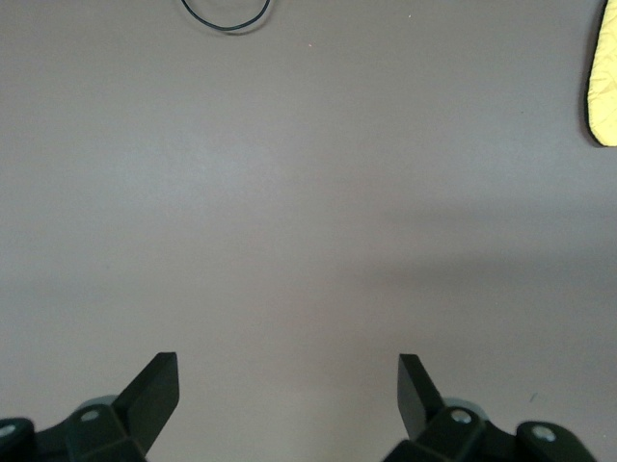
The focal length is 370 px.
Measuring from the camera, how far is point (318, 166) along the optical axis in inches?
23.39

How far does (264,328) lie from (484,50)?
0.562 meters

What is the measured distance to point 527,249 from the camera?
0.599 meters

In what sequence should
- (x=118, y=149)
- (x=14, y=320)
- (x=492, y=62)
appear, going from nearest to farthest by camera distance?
(x=492, y=62), (x=118, y=149), (x=14, y=320)

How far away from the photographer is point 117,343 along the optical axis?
2.120 ft

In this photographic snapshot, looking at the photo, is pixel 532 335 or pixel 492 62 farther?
pixel 532 335

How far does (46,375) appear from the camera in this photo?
0.659 metres

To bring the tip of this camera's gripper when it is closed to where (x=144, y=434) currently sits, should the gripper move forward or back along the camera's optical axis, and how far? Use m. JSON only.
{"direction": "back", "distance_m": 0.040}

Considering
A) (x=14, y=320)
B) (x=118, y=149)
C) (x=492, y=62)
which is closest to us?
(x=492, y=62)

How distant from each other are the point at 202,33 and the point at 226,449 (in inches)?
27.71

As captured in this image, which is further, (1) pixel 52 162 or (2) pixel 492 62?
(1) pixel 52 162

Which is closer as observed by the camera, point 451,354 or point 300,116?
point 300,116

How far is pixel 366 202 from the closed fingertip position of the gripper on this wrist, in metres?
0.459

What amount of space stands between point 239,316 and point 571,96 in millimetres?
630

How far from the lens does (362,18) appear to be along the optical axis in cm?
56.6

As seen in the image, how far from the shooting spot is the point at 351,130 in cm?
58.6

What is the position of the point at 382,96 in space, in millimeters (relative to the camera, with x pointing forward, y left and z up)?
(578, -110, 215)

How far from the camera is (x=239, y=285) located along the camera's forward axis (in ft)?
2.046

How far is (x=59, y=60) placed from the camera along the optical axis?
59.0 centimetres

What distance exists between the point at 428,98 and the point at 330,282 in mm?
329

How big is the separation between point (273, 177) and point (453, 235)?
0.304 m

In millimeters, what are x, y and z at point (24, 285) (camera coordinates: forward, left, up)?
(639, 496, -87)

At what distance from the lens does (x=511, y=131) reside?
1.895ft

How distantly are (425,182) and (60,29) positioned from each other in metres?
0.625

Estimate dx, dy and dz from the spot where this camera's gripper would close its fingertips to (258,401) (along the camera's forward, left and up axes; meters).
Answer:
(0.485, 0.082, -0.229)

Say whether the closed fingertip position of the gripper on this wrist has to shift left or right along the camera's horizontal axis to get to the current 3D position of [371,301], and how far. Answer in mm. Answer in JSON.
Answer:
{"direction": "right", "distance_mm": 110}

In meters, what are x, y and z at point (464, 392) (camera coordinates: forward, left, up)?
(0.633, -0.260, -0.268)
